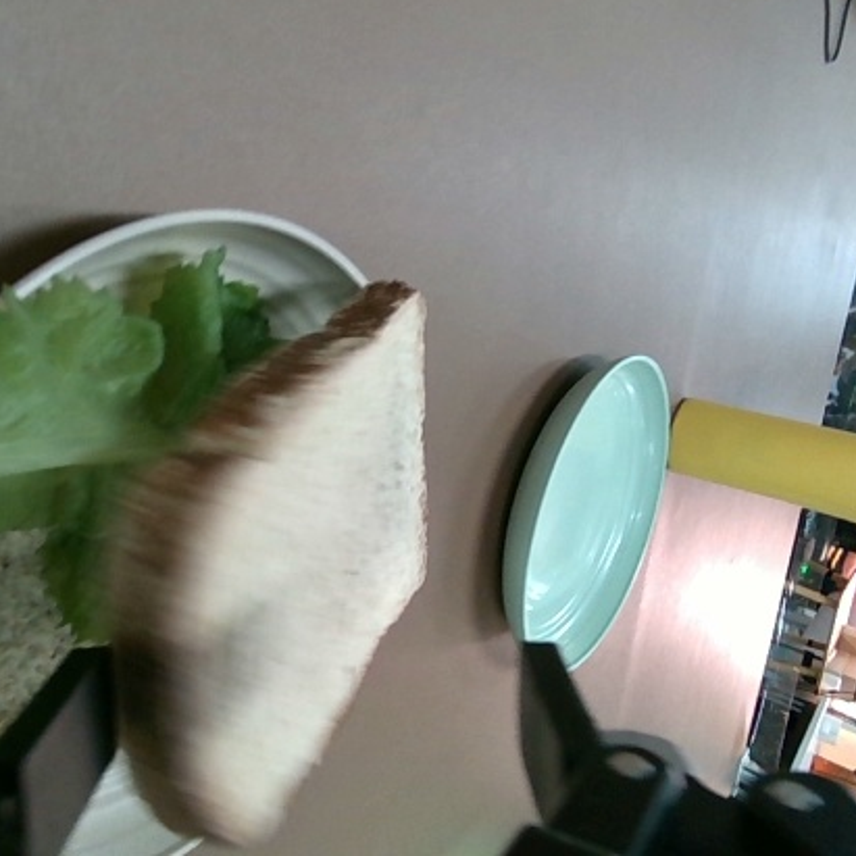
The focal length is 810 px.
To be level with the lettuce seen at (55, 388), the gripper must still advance 0.008 m.
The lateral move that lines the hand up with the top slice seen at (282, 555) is 0.007 m left.
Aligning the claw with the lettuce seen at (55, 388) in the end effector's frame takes 0.055 m left and 0.057 m up.
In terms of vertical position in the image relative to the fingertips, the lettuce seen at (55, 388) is further up.
